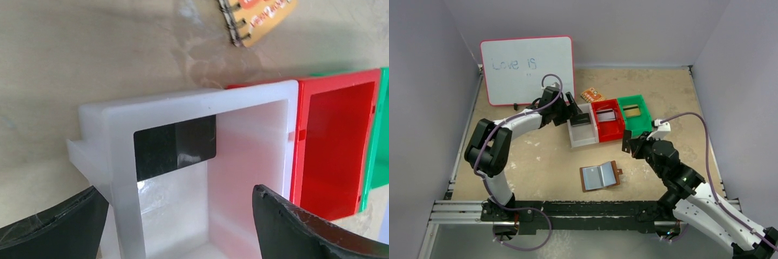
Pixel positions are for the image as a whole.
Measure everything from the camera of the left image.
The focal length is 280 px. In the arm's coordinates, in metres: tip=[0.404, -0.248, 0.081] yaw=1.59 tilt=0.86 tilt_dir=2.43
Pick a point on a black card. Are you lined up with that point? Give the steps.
Black card: pixel (174, 151)
Where the gripper would land if lowered vertically: (136, 167)
Gap right in the image: about 0.030 m
Gap up in the image: about 0.006 m
Image right, in the arm's axes = (cos(yaw), sin(yaw)) = (cos(1.59), sin(1.59)) = (-0.019, 1.000)
Image up, in the arm's axes = (-sin(yaw), cos(yaw)) = (-1.000, -0.019)
Move = gap right * image right + gap up * image up = 0.030 * (-0.019, 1.000) + 0.006 * (-1.000, -0.019) = (-0.007, 0.030) m
Target = tip + move = (0.404, -0.248) + (-0.007, 0.030) = (0.397, -0.218) m
Distance to move = sqrt((-0.007)^2 + 0.030^2) = 0.031 m
Lined up (within 0.02 m)? 0.031 >= 0.02, so no
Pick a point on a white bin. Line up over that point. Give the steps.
White bin: pixel (122, 180)
Where the gripper would land if lowered vertically: (136, 167)
Gap right in the image: about -0.036 m
Gap up in the image: about 0.017 m (measured parallel to the ground, though from here the point appears below the landing spot)
Image right, in the arm's axes = (cos(yaw), sin(yaw)) = (cos(1.59), sin(1.59)) = (-0.019, 1.000)
Image up, in the arm's axes = (-sin(yaw), cos(yaw)) = (-1.000, -0.019)
Move = gap right * image right + gap up * image up = -0.036 * (-0.019, 1.000) + 0.017 * (-1.000, -0.019) = (-0.016, -0.036) m
Target = tip + move = (0.404, -0.248) + (-0.016, -0.036) = (0.388, -0.284) m
Distance to move = sqrt((-0.016)^2 + (-0.036)^2) = 0.039 m
Lined up before the move (within 0.02 m)? 0.039 >= 0.02, so no
